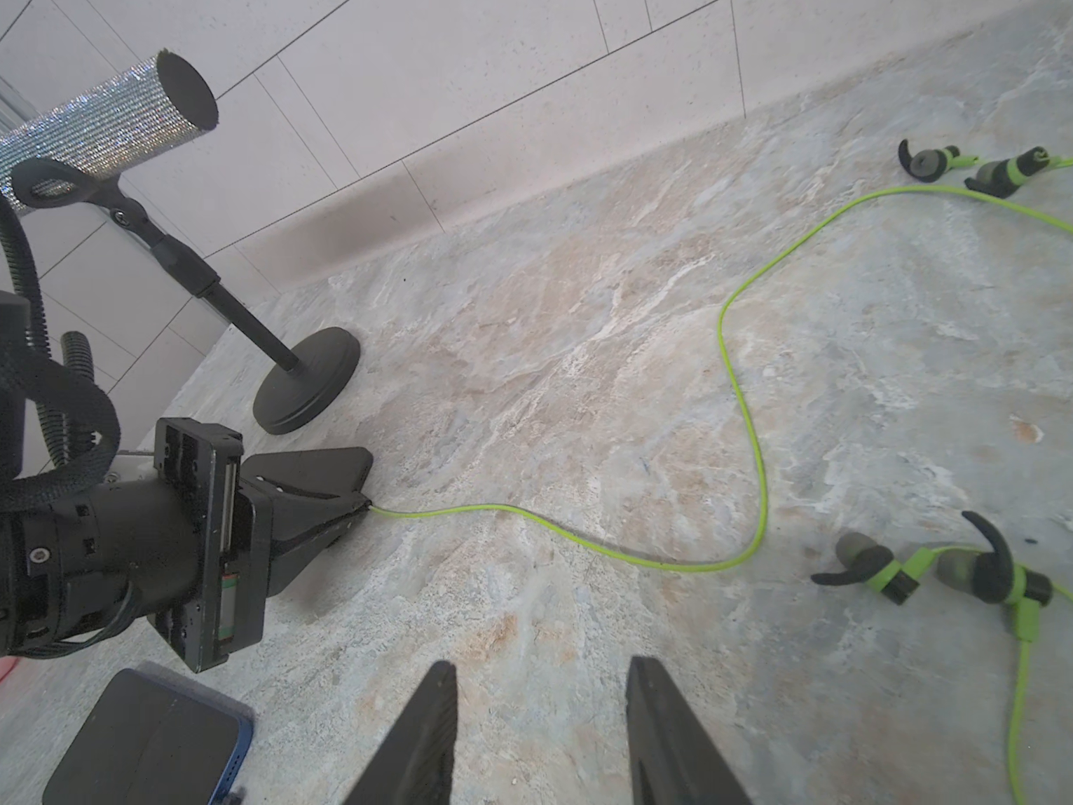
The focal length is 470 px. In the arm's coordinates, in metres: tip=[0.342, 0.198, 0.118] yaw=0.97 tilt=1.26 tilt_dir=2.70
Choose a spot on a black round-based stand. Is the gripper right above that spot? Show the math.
Black round-based stand: pixel (298, 391)
Spot straight below the gripper: (680, 770)
Offset right in the image ≈ -0.285 m
Offset up in the image ≈ 0.273 m
Image right, in the arm's axes = (cos(yaw), sin(yaw)) = (cos(0.97), sin(0.97)) = (0.565, 0.825)
Image up, in the arm's axes = (-sin(yaw), cos(yaw)) = (-0.825, 0.565)
Move = offset right × image right + offset up × image up = -0.285 × (0.565, 0.825) + 0.273 × (-0.825, 0.565) = (-0.386, -0.081) m
Target = tip + move = (0.342, 0.198) + (-0.386, -0.081) = (-0.044, 0.117) m
Distance to move = √((-0.386)² + (-0.081)²) = 0.394 m
Lined up (within 0.02 m)? 0.394 ≥ 0.02, so no
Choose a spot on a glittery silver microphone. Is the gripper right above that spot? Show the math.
Glittery silver microphone: pixel (153, 108)
Spot straight below the gripper: (680, 770)
Offset right in the image ≈ -0.188 m
Offset up in the image ≈ 0.266 m
Image right, in the arm's axes = (cos(yaw), sin(yaw)) = (cos(0.97), sin(0.97)) = (0.565, 0.825)
Image up, in the arm's axes = (-sin(yaw), cos(yaw)) = (-0.825, 0.565)
Move = offset right × image right + offset up × image up = -0.188 × (0.565, 0.825) + 0.266 × (-0.825, 0.565) = (-0.326, -0.005) m
Target = tip + move = (0.342, 0.198) + (-0.326, -0.005) = (0.016, 0.193) m
Distance to move = √((-0.326)² + (-0.005)²) = 0.326 m
Lined up (within 0.02 m)? 0.326 ≥ 0.02, so no
